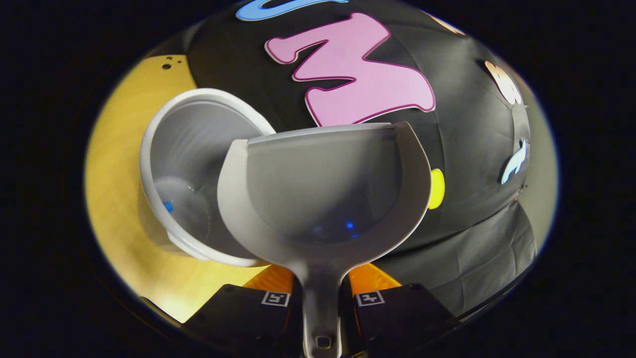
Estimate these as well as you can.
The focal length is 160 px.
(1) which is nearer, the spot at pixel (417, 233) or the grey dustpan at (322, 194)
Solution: grey dustpan at (322, 194)
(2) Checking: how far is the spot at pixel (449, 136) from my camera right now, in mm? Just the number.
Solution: 347
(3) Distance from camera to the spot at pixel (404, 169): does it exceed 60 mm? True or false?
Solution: True
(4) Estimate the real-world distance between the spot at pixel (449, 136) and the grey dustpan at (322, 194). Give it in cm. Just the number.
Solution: 48.1
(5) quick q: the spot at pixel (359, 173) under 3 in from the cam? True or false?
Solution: False
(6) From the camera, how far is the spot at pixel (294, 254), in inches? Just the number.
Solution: 4.6
